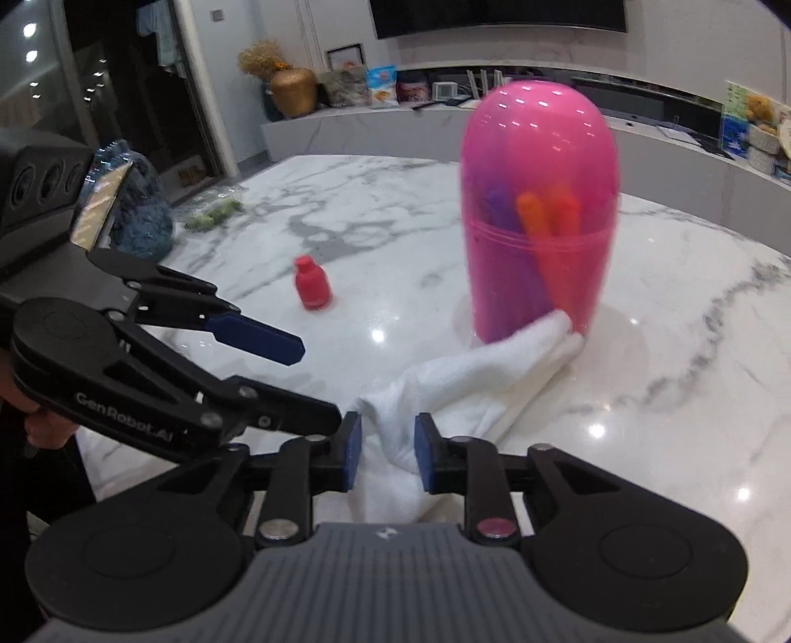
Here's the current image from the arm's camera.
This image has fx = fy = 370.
Measure longest side of the red bottle. Use meters. Answer in a sentence.
Along its longest axis, the red bottle measures 0.044m.

I need the actual distance from the glossy pink dome-shaped container located at (539, 157) to the red bottle located at (311, 282), not the on-screen one. Use meters. Answer in a sentence.
Measured point to point, the glossy pink dome-shaped container located at (539, 157) and the red bottle located at (311, 282) are 0.190m apart.

Tell me how wide the red bottle is. Use meters. Answer in a sentence.
A gripper closing on the red bottle needs an opening of about 0.025m.

For this image, determine the depth of the red bottle. Use meters. Answer in a sentence.
The red bottle is at a depth of 0.275m.

